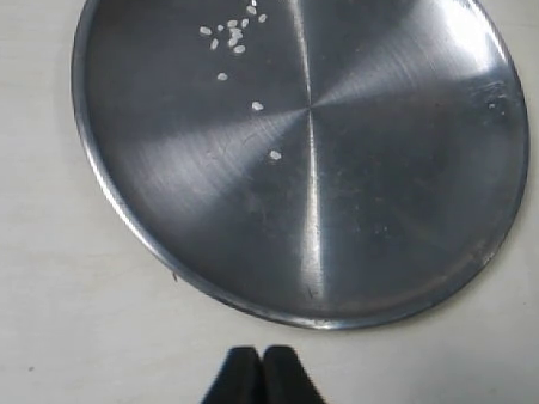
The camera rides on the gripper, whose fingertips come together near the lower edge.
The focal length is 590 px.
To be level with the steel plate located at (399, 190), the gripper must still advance 14.8 cm.
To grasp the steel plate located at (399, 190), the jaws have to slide right.
